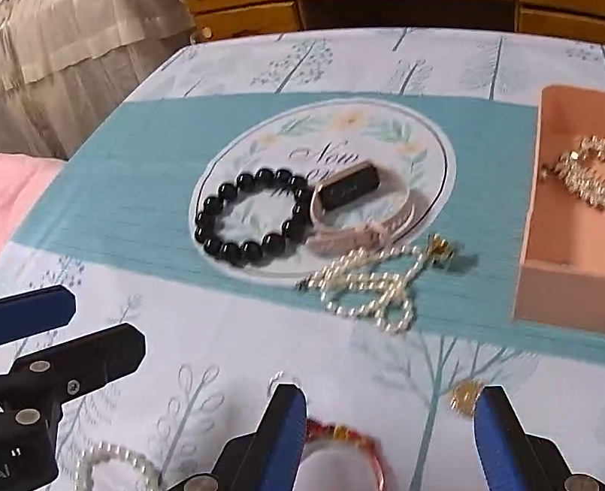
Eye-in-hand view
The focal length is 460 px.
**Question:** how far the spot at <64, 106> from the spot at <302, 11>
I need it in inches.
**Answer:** 39.4 inches

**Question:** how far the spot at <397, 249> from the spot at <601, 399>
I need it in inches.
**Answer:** 5.7 inches

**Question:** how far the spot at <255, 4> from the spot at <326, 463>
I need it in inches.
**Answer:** 43.6 inches

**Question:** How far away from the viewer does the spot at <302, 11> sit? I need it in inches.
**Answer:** 39.8 inches

